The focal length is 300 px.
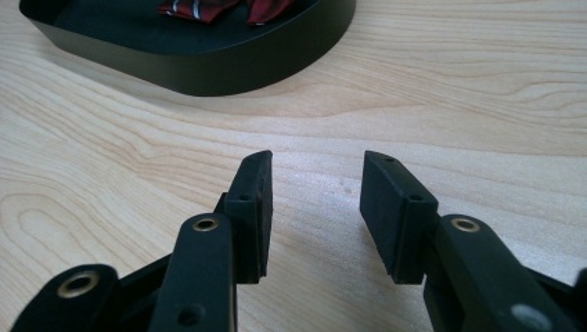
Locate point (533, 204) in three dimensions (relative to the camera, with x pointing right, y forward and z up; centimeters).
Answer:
(8.6, 10.6, -1.4)

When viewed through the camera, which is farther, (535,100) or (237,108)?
(237,108)

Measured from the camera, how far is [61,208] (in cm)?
15.4

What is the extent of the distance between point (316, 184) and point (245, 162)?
1.79 inches

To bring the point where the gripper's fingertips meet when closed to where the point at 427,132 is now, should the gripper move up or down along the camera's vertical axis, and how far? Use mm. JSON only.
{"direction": "up", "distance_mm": 21}

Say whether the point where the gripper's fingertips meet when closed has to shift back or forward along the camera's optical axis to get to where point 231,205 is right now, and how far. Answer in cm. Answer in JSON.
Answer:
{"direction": "back", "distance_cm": 4.1}

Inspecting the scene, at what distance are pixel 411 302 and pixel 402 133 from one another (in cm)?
6.9

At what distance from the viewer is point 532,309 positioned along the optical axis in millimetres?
46

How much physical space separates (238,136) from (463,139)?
0.336ft

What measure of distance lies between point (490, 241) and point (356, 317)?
0.180ft

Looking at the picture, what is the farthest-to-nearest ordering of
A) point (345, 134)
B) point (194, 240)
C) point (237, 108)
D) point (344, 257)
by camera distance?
point (237, 108)
point (345, 134)
point (344, 257)
point (194, 240)

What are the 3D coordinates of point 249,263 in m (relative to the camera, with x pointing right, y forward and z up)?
(-0.011, 0.074, -0.024)

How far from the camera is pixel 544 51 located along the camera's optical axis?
14.1 cm

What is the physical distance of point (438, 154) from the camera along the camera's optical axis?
0.12 metres

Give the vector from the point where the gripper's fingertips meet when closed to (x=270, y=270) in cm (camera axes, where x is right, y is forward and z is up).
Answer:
(-1.7, 0.1, -3.3)

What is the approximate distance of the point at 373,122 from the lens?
140 millimetres

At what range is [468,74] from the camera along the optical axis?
0.14 meters

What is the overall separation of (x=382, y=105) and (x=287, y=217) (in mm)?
70

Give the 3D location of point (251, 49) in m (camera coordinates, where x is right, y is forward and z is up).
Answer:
(-0.020, 0.146, 0.057)

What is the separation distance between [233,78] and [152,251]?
9.3 centimetres

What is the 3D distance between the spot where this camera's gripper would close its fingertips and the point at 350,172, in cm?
2.3

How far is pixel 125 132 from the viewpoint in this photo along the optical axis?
0.17m

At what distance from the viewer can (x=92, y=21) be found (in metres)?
0.26

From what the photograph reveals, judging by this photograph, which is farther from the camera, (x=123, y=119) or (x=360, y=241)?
(x=123, y=119)

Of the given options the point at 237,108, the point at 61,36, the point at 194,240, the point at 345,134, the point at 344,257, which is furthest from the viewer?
the point at 61,36

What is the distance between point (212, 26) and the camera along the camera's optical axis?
0.693 feet

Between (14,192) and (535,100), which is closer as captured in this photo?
(535,100)
